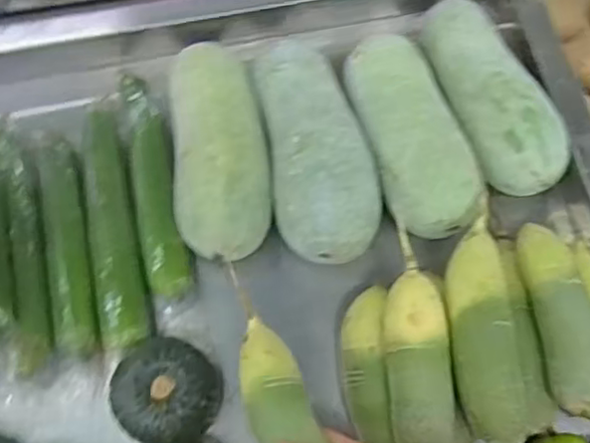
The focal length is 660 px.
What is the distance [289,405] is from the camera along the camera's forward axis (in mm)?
576

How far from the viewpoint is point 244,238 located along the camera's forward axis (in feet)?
2.202

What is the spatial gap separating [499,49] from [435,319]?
318mm

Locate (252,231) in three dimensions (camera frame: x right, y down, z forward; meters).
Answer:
(-0.044, 0.010, 0.676)

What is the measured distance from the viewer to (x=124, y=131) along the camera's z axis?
758mm

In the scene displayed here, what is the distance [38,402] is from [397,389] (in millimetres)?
366

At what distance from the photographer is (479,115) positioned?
0.702 m

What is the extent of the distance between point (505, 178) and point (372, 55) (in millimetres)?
201

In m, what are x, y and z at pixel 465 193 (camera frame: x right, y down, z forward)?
(0.172, -0.028, 0.665)

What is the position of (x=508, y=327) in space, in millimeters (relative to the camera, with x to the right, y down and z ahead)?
(198, 98, 611)

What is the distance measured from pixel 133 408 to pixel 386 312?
0.845ft

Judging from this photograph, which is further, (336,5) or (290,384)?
(336,5)

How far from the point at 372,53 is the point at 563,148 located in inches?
9.10

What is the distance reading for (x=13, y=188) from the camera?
2.388 feet

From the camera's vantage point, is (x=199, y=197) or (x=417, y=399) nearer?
(x=417, y=399)

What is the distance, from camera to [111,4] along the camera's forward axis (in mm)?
841

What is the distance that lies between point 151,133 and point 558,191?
480mm

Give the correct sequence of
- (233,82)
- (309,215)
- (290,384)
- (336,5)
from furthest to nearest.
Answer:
(336,5), (233,82), (309,215), (290,384)

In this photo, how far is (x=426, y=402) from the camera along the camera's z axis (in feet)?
1.958

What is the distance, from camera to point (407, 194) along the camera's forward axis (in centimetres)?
67.0

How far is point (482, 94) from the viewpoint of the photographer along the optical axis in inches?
27.56

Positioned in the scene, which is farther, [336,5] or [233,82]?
[336,5]

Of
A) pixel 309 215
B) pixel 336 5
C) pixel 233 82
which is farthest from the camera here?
pixel 336 5
